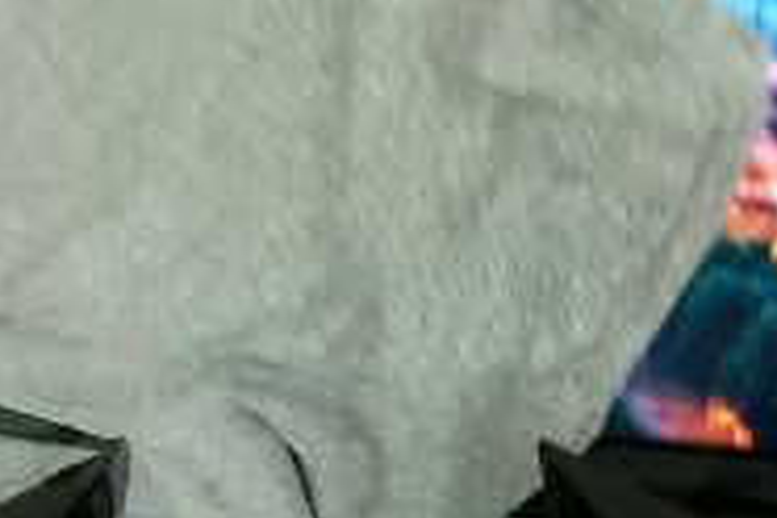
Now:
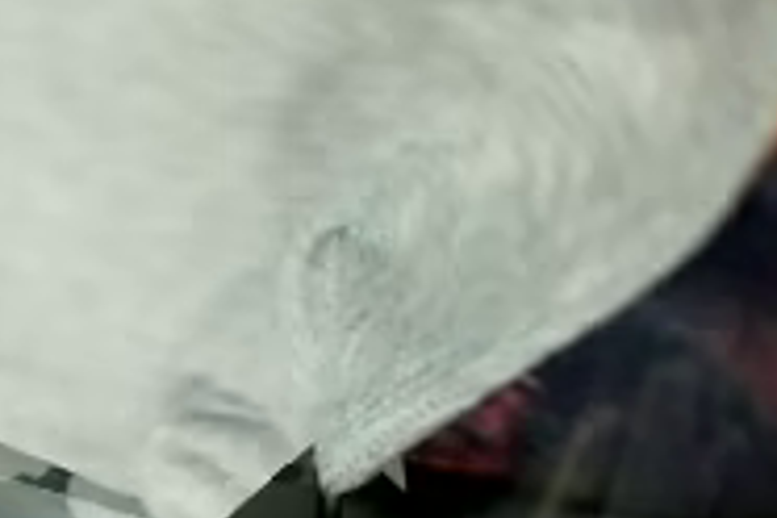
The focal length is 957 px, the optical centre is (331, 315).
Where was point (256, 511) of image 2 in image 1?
on the gripper
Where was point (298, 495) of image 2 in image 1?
on the gripper
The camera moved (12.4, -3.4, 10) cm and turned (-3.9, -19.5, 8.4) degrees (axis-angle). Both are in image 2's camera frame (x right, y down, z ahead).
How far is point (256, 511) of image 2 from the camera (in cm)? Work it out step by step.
Same point in image 1: it moves with the camera, so can't triangulate
Estimated depth ≈ 15.8 cm
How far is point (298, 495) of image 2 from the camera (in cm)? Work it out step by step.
Same point in image 1: it moves with the camera, so can't triangulate
Estimated depth ≈ 16.5 cm
